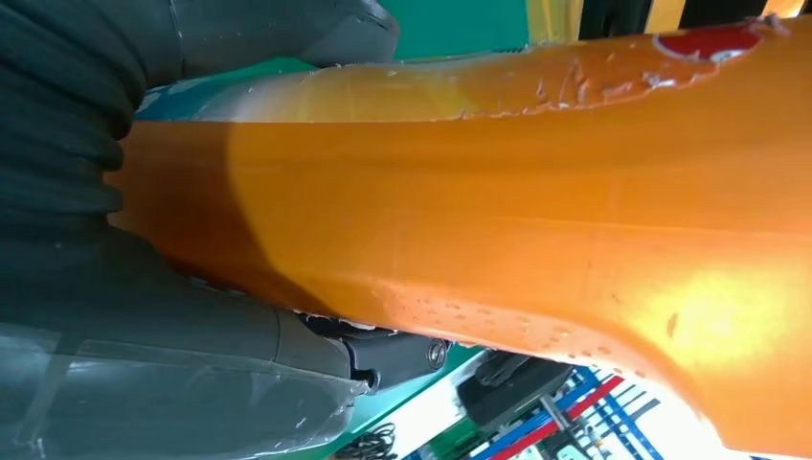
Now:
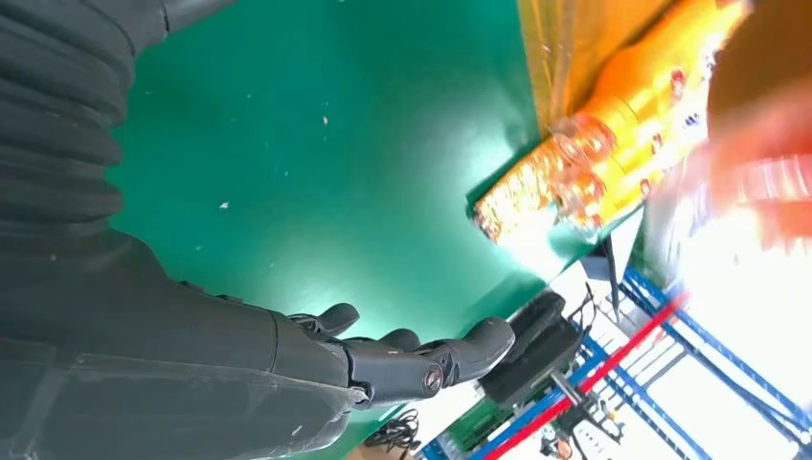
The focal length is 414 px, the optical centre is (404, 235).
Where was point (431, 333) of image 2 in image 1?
hidden
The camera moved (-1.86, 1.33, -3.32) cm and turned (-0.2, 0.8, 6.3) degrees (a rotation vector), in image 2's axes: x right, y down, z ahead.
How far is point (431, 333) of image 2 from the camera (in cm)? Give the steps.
Match in image 1: hidden, so can't triangulate
Depth: about 63.6 cm
